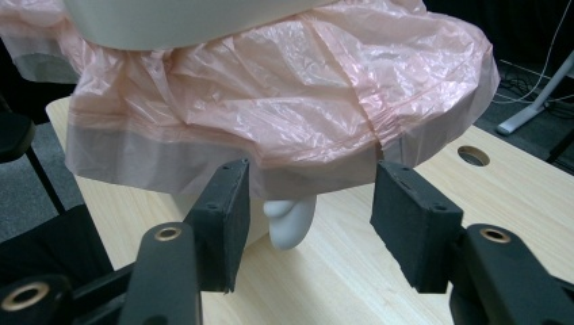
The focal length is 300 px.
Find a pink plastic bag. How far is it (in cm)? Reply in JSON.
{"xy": [284, 87], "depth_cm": 12.7}
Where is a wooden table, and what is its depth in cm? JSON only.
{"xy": [325, 278], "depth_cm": 32.4}
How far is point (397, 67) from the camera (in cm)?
13.3
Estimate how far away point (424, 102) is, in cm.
12.5
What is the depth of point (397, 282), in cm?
32.4
